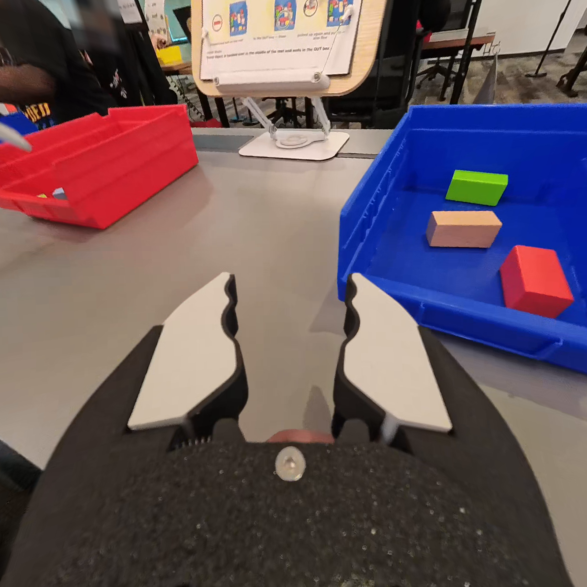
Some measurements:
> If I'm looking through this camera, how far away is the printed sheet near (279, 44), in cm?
Close to 39.8 centimeters.
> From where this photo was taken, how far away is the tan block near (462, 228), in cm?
Roughly 26.1 centimeters.
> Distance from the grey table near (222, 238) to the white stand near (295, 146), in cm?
Straight line: 33.2 centimeters.
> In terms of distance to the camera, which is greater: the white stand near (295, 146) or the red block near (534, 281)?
The white stand is further.
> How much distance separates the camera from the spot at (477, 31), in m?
Around 1.527 meters.
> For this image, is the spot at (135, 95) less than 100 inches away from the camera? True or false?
True.
